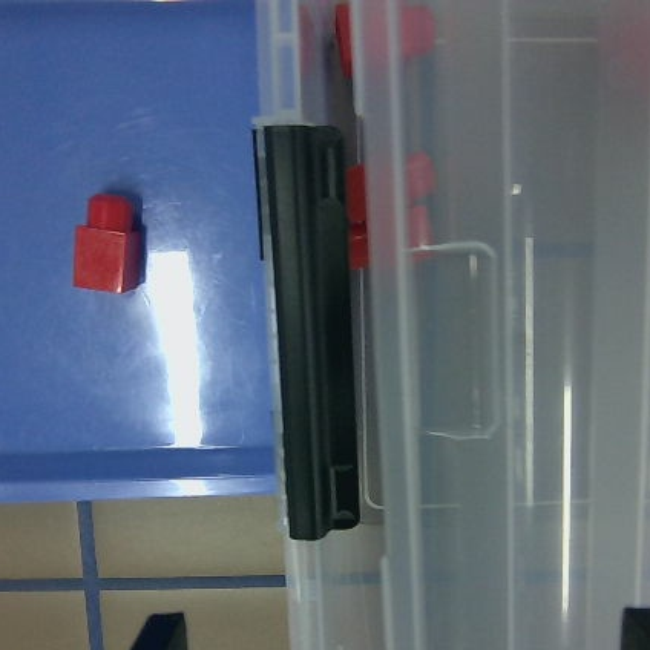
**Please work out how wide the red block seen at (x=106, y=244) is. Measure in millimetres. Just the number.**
40

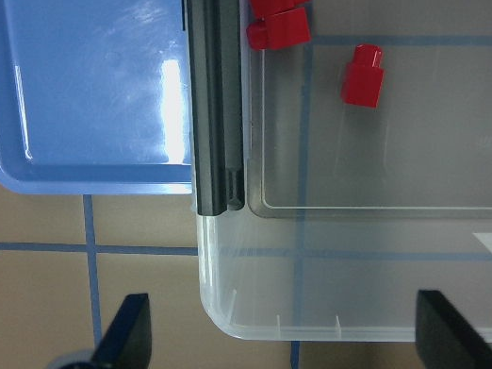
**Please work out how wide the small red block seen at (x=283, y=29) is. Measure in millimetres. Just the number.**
30

